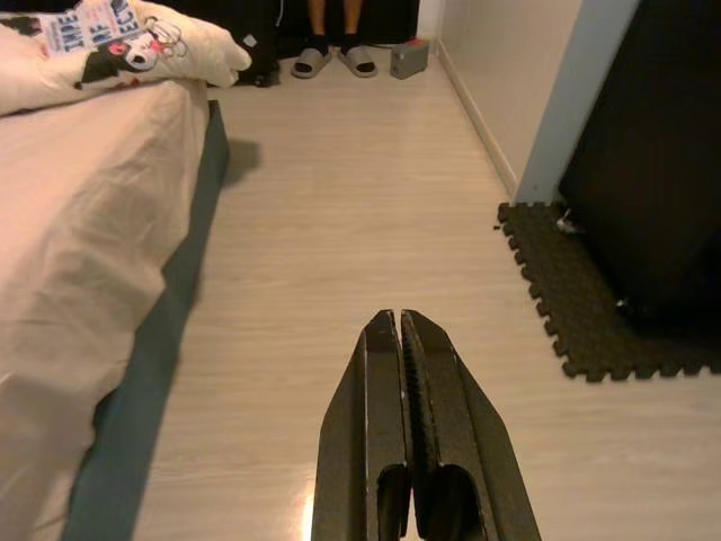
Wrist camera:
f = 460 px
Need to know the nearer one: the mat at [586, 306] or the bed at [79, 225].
the bed
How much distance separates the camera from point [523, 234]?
around 120.1 centimeters
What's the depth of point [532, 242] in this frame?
around 118.1 centimeters
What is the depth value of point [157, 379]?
around 85.5 centimeters
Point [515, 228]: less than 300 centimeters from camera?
yes
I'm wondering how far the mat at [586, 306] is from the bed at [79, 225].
around 99.0 centimeters
